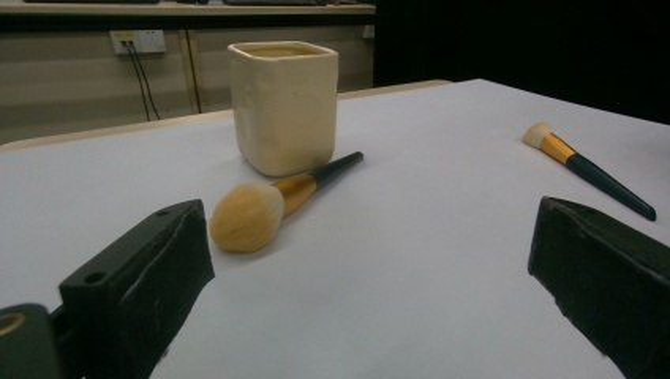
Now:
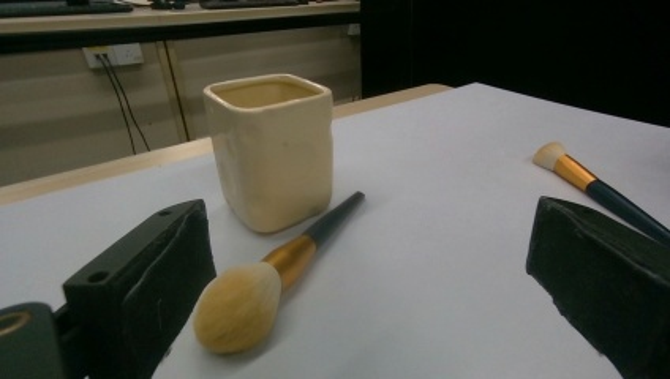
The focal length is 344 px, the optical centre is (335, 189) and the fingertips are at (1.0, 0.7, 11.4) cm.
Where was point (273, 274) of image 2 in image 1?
[278, 193]
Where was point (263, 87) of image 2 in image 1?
[279, 50]
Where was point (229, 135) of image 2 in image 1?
[248, 86]
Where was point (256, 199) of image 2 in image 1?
[267, 142]
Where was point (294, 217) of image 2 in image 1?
[299, 163]
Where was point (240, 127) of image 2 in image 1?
[258, 74]
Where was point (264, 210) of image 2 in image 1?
[273, 154]
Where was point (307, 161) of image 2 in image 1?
[313, 112]
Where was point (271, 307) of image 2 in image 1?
[274, 217]
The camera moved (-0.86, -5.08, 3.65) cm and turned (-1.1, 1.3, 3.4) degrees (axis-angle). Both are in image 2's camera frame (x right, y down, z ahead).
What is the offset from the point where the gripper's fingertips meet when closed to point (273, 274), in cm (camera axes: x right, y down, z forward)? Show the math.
Match in image 1: (278, 193)
Lens distortion: small
With the camera's turn undone = (278, 193) rotated by (1.1, -1.3, -3.4) degrees = (270, 190)
Parallax in y = 190 − 274 = -84 px
Pixels from centre = 190 − 189 = 1 px
Depth = (focal length × move down − pixels from centre × move ahead) ÷ parallax = (344 × (-5.08) − 1 × 3.65) ÷ (-84) = (-1747.52 − 3.65) ÷ (-84) = -1751.17 ÷ (-84) = 20.8 cm
Right of the camera = (x − centre x) × depth ÷ focal length = (273 − 335) × 20.8 ÷ 344 = -3.7 cm
Down from the camera = (y − centre y) × depth ÷ focal length = (274 − 189) × 20.8 ÷ 344 = 5.1 cm
From the fingertips = (right, down, depth) − fingertips = (-3.7, 5.1, 20.8) − (1.0, 0.7, 11.4) = (-4.7, 4.4, 9.4) cm
Between the fingers? no
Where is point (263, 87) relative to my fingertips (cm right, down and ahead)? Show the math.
Match in image 1: (279, 50)
Lens distortion: small
With the camera's turn undone = (279, 50) rotated by (1.1, -1.3, -3.4) degrees = (262, 46)
Parallax in y = 46 − 87 = -41 px
Pixels from centre = 46 − 189 = -143 px
Depth = (focal length × move down − pixels from centre × move ahead) ÷ parallax = (344 × (-5.08) − (-143) × 3.65) ÷ (-41) = (-1747.52 − (-521.95)) ÷ (-41) = -1225.57 ÷ (-41) = 29.9 cm
Right of the camera = (x − centre x) × depth ÷ focal length = (263 − 335) × 29.9 ÷ 344 = -6.3 cm
Down from the camera = (y − centre y) × depth ÷ focal length = (87 − 189) × 29.9 ÷ 344 = -8.9 cm
From the fingertips = (right, down, depth) − fingertips = (-6.3, -8.9, 29.9) − (1.0, 0.7, 11.4) = (-7.3, -9.6, 18.5) cm
Between the fingers? no
